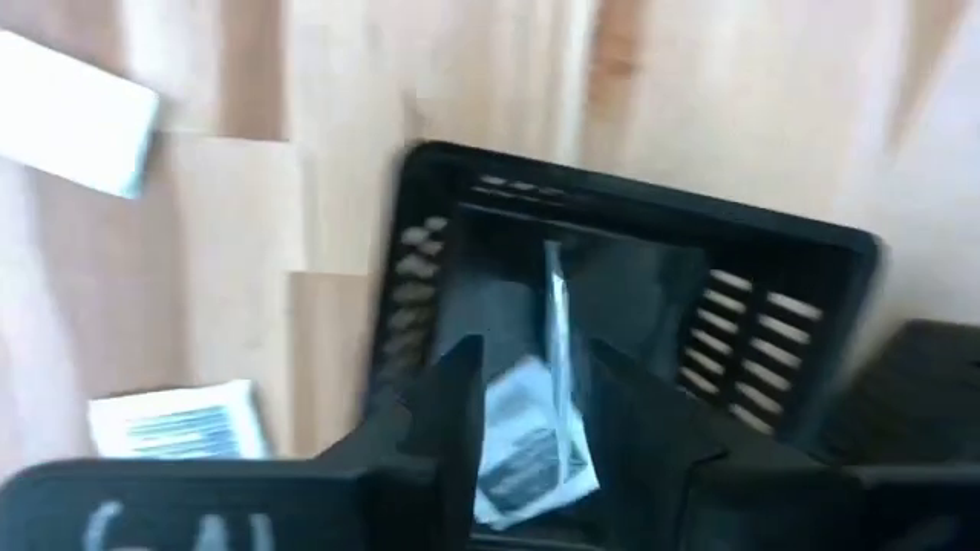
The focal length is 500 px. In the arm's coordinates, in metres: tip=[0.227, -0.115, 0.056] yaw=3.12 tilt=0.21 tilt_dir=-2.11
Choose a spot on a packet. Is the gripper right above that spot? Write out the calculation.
Packet: at (530, 436)
Going straight down, the gripper lands at: (507, 309)
Error right in the picture ≈ 0.009 m
Error up in the picture ≈ -0.048 m
Picture right, in the arm's axes = (cos(yaw), sin(yaw)) = (cos(3.12), sin(3.12)) = (-1.000, 0.022)
Picture up, in the arm's axes = (-sin(yaw), cos(yaw)) = (-0.022, -1.000)
Move = error right * picture right + error up * picture up = 0.009 * (-1.000, 0.022) + (-0.048) * (-0.022, -1.000) = (-0.008, 0.048) m
Goal = tip + move = (0.227, -0.115) + (-0.008, 0.048) = (0.219, -0.067) m
Length of the move = sqrt((-0.008)^2 + 0.048^2) = 0.049 m
Lined up (within 0.02 m)? 0.049 >= 0.02, so no
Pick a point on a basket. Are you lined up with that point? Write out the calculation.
Basket: at (797, 251)
Going straight down, the gripper lands at: (507, 309)
Error right in the picture ≈ 0.072 m
Error up in the picture ≈ 0.023 m
Picture right, in the arm's axes = (cos(yaw), sin(yaw)) = (cos(3.12), sin(3.12)) = (-1.000, 0.022)
Picture up, in the arm's axes = (-sin(yaw), cos(yaw)) = (-0.022, -1.000)
Move = error right * picture right + error up * picture up = 0.072 * (-1.000, 0.022) + 0.023 * (-0.022, -1.000) = (-0.073, -0.021) m
Goal = tip + move = (0.227, -0.115) + (-0.073, -0.021) = (0.154, -0.136) m
Length of the move = sqrt((-0.073)^2 + (-0.021)^2) = 0.076 m
Lined up (within 0.02 m)? 0.076 >= 0.02, so no
